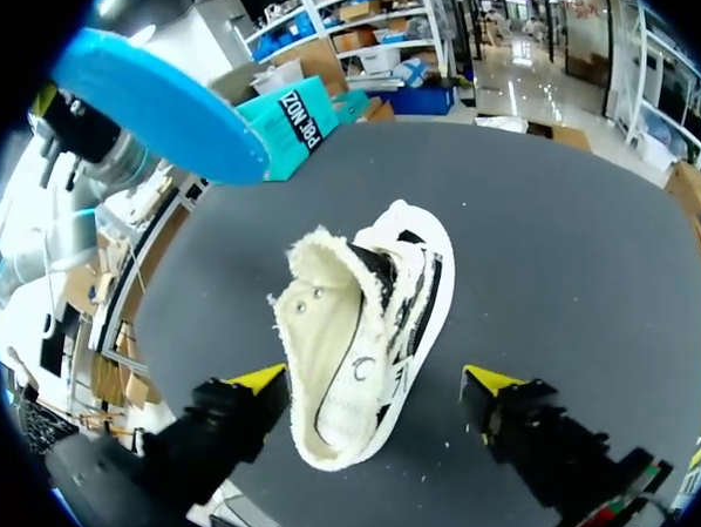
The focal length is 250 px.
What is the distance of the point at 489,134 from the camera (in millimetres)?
350

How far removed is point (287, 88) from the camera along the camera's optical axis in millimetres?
465

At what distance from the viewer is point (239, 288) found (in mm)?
349

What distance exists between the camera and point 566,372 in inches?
5.61

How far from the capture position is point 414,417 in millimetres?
182

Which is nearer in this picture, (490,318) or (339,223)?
(490,318)

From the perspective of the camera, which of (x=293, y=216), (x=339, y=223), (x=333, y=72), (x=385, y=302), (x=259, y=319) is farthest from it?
(x=333, y=72)

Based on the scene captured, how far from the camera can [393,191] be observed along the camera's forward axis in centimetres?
33.8

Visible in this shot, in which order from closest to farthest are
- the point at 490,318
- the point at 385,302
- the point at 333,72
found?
1. the point at 385,302
2. the point at 490,318
3. the point at 333,72

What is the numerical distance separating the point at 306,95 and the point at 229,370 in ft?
1.695

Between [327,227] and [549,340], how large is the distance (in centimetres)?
30.7

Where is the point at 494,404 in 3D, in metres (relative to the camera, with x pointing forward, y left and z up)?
(0.059, -0.045, -0.045)

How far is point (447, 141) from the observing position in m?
0.370

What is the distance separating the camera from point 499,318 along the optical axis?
0.199m

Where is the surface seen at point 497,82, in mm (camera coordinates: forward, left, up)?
(1910, -1645, 2172)

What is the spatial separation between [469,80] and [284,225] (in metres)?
2.432

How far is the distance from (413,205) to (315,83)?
0.380 meters

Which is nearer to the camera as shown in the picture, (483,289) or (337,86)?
(483,289)

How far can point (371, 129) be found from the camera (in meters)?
0.474

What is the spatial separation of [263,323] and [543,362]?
31.9 centimetres

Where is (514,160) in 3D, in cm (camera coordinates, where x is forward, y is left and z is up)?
(29.8, -25.1, 16.7)

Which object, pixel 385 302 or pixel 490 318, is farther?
pixel 490 318

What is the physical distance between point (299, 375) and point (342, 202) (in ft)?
0.851
